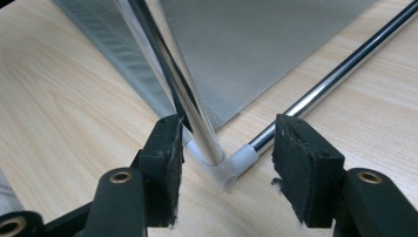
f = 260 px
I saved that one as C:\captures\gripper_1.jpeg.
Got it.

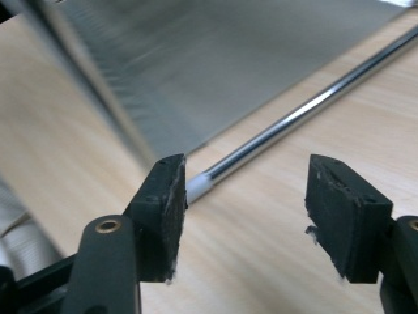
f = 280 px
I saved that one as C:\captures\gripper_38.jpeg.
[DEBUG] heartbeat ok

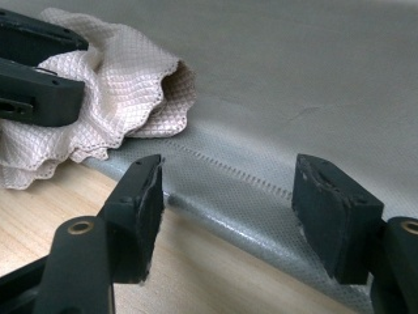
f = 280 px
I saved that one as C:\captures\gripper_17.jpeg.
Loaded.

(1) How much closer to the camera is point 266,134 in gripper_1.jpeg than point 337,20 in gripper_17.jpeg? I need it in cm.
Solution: 2.5 cm
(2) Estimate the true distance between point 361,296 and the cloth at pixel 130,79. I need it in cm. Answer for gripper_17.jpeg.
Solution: 10.8 cm
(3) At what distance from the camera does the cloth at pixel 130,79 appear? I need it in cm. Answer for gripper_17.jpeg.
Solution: 11.5 cm
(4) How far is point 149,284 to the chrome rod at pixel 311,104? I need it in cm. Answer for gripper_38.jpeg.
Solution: 15.1 cm
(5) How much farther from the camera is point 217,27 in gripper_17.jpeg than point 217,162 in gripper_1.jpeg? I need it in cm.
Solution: 7.4 cm
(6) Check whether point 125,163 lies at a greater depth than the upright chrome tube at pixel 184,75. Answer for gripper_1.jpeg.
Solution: Yep
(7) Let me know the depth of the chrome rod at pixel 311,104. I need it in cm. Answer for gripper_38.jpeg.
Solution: 19.3 cm
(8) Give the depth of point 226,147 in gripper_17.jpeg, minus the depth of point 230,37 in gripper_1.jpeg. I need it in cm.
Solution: -9.5 cm
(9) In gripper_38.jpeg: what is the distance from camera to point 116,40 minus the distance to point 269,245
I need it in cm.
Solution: 18.6 cm
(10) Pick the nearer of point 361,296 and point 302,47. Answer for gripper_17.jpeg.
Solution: Point 361,296
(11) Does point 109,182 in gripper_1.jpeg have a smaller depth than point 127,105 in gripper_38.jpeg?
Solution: Yep
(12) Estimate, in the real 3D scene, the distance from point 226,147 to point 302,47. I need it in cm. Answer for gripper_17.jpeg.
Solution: 8.3 cm
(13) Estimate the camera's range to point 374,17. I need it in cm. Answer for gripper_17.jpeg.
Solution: 17.6 cm
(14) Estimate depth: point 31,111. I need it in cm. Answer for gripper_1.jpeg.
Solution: 22.8 cm
